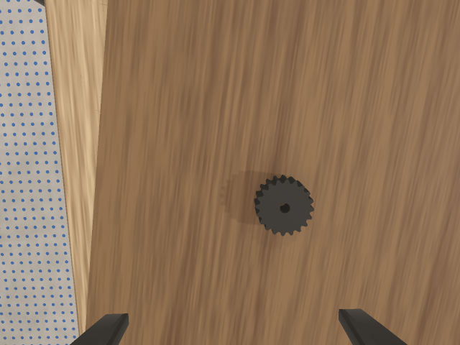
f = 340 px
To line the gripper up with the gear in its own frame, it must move 4 millimeters up.
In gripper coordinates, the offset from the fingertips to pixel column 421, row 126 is 138 millimeters to the right, 64 millimeters up and 142 millimeters forward.
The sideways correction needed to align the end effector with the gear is 38 millimeters to the right.
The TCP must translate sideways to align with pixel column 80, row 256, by 118 millimeters to the left.
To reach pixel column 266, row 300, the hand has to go right.
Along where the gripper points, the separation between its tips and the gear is 124 millimeters.
